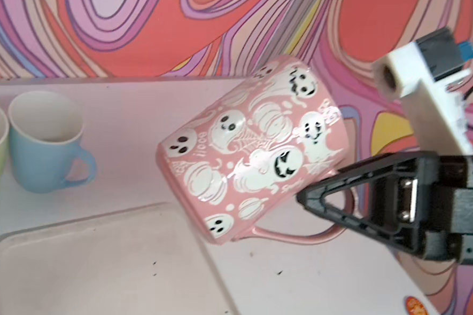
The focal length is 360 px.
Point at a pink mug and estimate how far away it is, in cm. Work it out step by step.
Location: (269, 141)
Edges: (197, 226), (342, 119)
Size in pixels = sqrt((342 - 197)**2 + (226 - 119)**2) = 180 px
Real size ~ 11.6 cm
Depth = focal length * real size / size in pixels = 360 * 11.6 / 180 = 23.2 cm
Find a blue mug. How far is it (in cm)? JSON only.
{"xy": [45, 115], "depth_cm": 44.9}
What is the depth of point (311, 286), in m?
0.56
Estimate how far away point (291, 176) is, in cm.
24.2
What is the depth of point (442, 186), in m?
0.24
